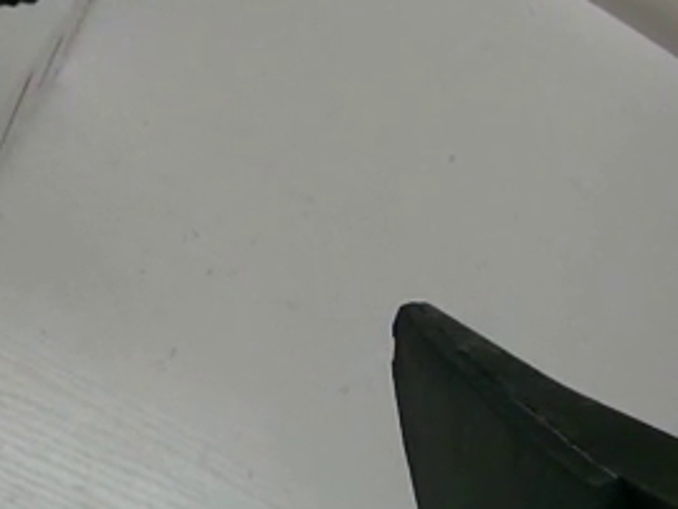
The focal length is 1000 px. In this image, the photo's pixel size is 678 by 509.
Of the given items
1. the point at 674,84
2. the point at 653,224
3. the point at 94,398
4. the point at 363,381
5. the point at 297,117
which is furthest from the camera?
the point at 674,84

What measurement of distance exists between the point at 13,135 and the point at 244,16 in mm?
150

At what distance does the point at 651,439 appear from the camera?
0.10m

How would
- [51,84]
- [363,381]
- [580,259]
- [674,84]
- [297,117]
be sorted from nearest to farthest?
1. [51,84]
2. [363,381]
3. [297,117]
4. [580,259]
5. [674,84]

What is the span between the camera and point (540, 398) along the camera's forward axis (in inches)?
4.26

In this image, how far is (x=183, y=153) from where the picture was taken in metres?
0.48

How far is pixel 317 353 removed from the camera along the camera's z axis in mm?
483

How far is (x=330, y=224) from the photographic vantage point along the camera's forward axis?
51.2 centimetres

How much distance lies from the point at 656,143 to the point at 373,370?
26.7cm

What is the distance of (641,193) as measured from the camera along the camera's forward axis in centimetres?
62.9

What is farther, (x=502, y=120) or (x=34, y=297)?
(x=502, y=120)

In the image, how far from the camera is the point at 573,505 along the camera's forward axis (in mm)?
90

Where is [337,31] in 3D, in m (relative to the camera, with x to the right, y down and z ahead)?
(-0.002, -0.123, 0.556)

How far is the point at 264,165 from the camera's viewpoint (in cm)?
50.4

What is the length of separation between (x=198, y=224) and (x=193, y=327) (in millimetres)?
51

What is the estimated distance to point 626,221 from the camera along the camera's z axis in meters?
0.61

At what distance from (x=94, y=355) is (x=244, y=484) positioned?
87 mm

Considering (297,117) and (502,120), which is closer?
(297,117)

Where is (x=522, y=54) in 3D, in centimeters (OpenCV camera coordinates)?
(10.7, -12.0, 62.1)

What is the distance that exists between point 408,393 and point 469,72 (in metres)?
0.47

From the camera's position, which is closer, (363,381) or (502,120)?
(363,381)

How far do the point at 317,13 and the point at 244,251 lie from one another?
15.4 cm

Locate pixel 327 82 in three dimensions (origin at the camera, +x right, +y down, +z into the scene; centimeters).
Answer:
(-0.7, -9.3, 54.2)
